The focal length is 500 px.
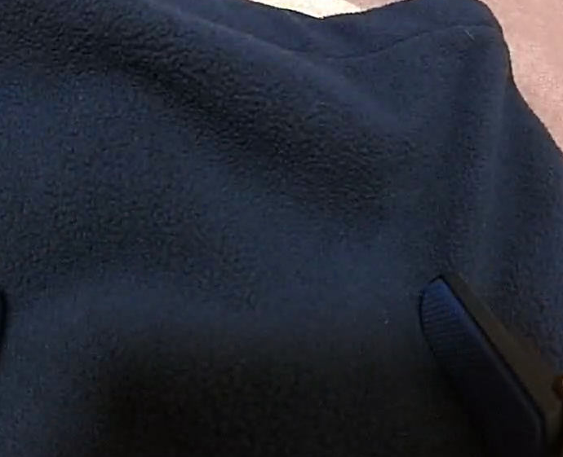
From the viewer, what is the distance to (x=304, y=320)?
0.345ft

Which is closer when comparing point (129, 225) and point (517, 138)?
point (129, 225)

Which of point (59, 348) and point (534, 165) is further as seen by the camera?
point (534, 165)

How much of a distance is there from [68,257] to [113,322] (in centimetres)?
1.8

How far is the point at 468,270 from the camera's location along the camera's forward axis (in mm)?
118

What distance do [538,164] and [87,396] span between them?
0.416ft

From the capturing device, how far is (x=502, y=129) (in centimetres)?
13.3

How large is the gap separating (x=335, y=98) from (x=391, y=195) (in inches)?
1.08

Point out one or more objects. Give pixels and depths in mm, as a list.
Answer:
- navy fleece garment (133, 160): 106 mm

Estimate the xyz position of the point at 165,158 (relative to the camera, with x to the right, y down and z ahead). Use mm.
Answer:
(-26, -15, 109)

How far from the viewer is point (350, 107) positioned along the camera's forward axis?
12.0 centimetres

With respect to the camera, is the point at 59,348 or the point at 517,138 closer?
the point at 59,348

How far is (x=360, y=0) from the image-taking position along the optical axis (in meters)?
0.24

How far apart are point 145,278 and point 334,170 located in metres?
0.05

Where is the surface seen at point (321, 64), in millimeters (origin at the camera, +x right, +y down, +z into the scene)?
(12, -45, 134)

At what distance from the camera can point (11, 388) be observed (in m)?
0.09

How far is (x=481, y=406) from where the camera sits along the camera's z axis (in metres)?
0.09

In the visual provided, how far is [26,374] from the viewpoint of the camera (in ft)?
0.30
